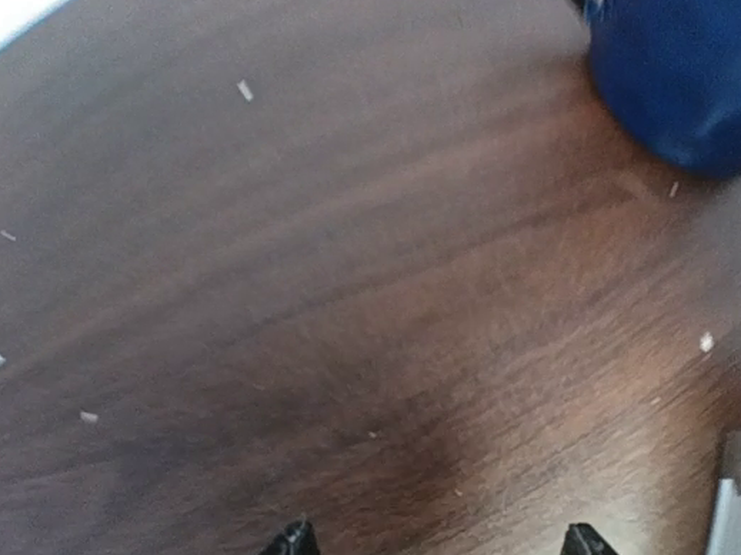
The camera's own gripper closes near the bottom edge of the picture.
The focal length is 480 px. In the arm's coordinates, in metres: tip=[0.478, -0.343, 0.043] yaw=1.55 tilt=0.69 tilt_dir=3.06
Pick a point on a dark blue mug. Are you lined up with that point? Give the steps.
Dark blue mug: at (727, 47)
Where the gripper would land if it went straight down: (432, 523)
Gap right in the picture ≈ 0.070 m
Gap up in the picture ≈ 0.112 m
Picture right, in the arm's axes = (cos(yaw), sin(yaw)) = (cos(1.55), sin(1.55)) = (0.021, 1.000)
Picture up, in the arm's axes = (-sin(yaw), cos(yaw)) = (-1.000, 0.021)
Move = gap right * picture right + gap up * picture up = 0.070 * (0.021, 1.000) + 0.112 * (-1.000, 0.021) = (-0.111, 0.072) m
New position = tip + move = (0.478, -0.343) + (-0.111, 0.072) = (0.367, -0.271) m
Distance to move = sqrt((-0.111)^2 + 0.072^2) = 0.132 m
Lined up (within 0.02 m)? 0.132 >= 0.02, so no
